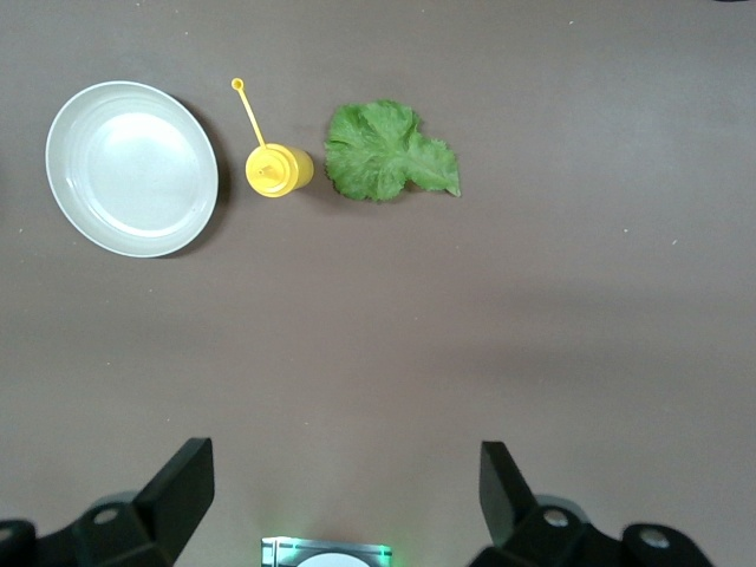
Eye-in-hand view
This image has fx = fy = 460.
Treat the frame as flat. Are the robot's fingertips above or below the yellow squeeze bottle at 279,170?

In the frame, the robot's fingertips are below the yellow squeeze bottle at 279,170.

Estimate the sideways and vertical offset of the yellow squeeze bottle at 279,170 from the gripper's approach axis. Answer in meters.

Shift 0.076 meters left and 0.132 meters up.

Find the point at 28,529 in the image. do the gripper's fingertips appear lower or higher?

In the image, the gripper's fingertips appear higher than the point at 28,529.

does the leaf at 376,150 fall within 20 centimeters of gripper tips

No

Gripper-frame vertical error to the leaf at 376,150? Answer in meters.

Move the gripper 0.173 meters up.

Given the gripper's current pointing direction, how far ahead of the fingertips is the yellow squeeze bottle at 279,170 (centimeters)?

The yellow squeeze bottle at 279,170: 25.6 centimeters.

